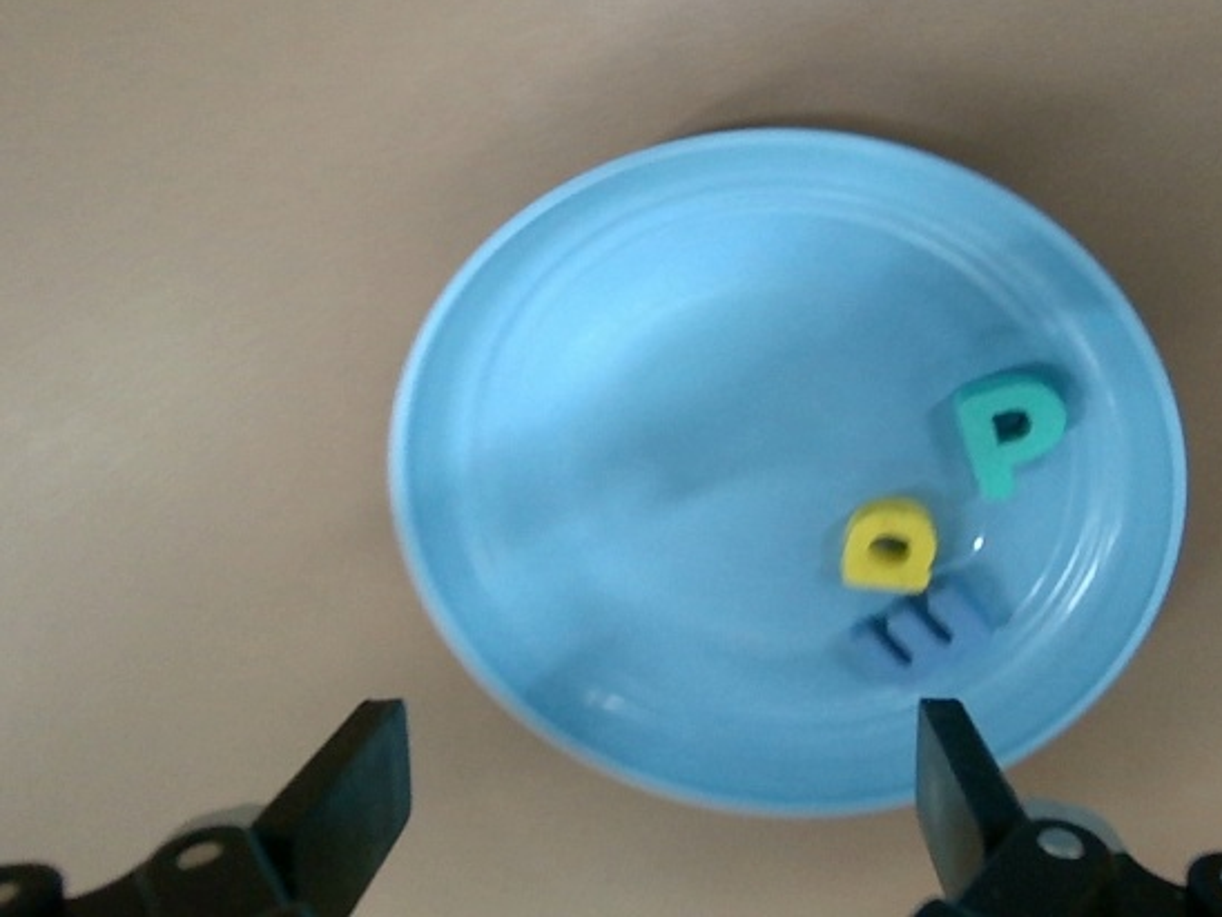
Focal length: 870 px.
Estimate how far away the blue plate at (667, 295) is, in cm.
21.3
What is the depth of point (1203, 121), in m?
0.193
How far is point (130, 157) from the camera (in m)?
0.218
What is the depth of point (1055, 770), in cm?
26.9
